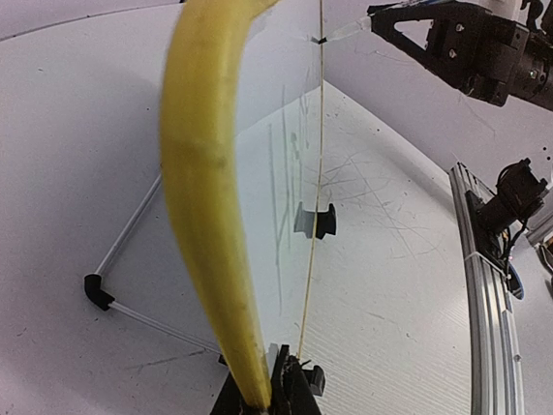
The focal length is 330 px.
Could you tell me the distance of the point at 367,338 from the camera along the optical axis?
27.3 cm

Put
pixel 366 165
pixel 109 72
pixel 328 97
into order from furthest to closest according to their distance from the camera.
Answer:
pixel 328 97
pixel 366 165
pixel 109 72

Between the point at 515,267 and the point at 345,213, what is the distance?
0.462 meters

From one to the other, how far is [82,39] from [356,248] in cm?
45.5

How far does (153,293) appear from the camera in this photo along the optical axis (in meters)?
0.213

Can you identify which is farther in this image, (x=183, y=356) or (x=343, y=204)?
(x=343, y=204)

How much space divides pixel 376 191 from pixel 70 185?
378 millimetres

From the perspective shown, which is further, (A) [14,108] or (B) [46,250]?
(A) [14,108]

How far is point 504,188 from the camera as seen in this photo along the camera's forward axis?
1.575 ft

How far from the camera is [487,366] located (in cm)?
30.3

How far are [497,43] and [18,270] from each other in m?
0.360

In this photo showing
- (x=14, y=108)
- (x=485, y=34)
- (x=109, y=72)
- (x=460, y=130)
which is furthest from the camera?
(x=460, y=130)

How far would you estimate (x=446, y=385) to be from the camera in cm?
27.6

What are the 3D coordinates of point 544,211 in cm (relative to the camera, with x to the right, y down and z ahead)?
(70.1, 1.4, 66.5)

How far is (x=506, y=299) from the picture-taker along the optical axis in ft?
1.380

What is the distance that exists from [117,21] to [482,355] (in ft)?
2.334

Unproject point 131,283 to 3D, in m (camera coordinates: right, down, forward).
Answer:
(-0.100, 0.053, 0.208)

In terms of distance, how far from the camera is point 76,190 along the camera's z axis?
230 millimetres

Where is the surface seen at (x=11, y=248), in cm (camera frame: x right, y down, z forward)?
(-18.2, 2.9, 17.5)

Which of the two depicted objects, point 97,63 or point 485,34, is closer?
point 485,34

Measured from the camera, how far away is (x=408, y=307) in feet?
1.068

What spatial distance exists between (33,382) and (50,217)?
0.396 feet

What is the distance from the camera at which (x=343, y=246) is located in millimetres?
339
